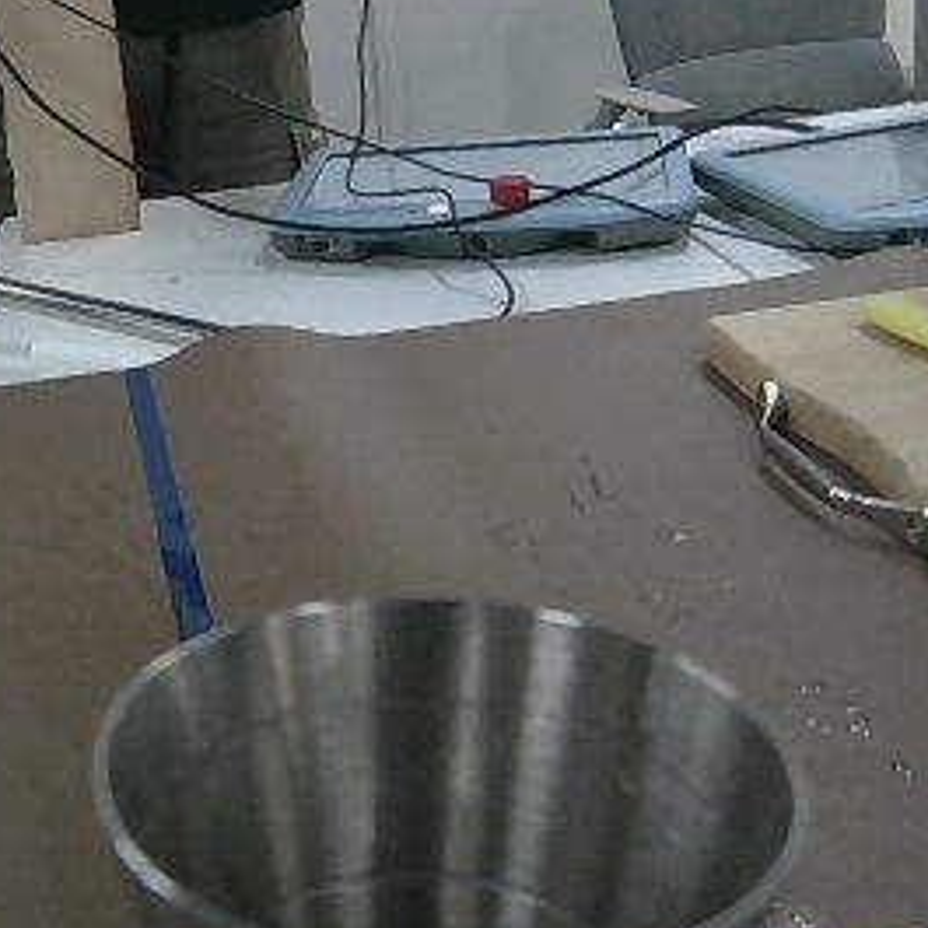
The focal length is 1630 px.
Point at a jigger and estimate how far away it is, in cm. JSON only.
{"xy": [383, 898], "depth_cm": 22.6}
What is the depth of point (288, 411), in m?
0.613
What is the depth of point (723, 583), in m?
0.464
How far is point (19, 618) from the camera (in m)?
0.482
